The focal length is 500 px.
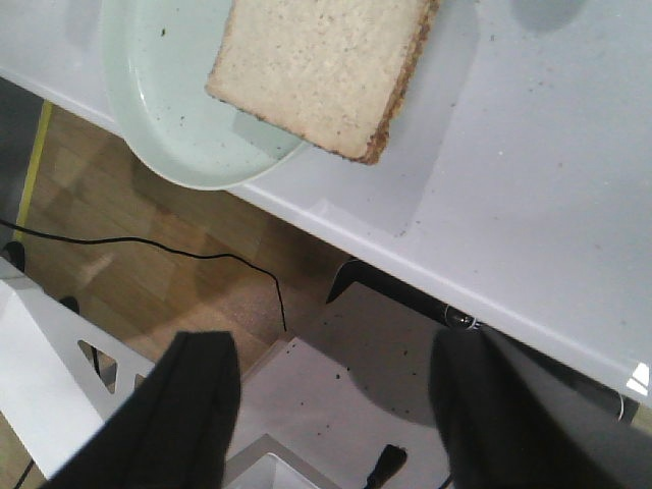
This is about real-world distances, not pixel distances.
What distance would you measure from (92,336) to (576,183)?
0.426 metres

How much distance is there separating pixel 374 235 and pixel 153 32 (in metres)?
0.197

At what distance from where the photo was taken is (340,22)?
0.719ft

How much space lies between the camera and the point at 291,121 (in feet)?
0.760

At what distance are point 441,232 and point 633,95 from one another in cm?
9.2

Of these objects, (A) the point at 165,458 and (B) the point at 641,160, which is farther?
(B) the point at 641,160

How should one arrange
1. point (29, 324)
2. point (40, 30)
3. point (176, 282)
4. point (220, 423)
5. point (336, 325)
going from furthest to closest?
point (176, 282) > point (336, 325) > point (29, 324) > point (40, 30) > point (220, 423)

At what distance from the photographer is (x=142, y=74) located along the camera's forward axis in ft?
1.070

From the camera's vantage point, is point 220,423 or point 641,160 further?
point 641,160

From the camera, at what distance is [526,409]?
0.085 meters

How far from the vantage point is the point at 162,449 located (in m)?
0.089

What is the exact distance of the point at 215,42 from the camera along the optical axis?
11.60 inches

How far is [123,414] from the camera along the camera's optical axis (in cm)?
9.8

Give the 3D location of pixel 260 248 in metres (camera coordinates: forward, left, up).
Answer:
(1.297, 0.162, -0.040)

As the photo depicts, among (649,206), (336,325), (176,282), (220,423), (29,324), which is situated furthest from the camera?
(176,282)

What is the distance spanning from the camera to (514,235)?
8.59 inches

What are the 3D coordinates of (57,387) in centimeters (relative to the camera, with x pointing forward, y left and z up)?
(43.8, 23.0, -13.4)

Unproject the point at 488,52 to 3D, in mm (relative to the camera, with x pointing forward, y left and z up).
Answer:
(222, -73, 79)

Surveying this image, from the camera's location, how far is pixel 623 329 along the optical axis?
199mm

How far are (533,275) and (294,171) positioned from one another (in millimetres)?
131

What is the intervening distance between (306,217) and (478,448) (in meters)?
0.195

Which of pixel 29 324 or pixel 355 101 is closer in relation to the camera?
pixel 355 101

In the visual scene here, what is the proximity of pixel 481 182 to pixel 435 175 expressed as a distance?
0.021 metres
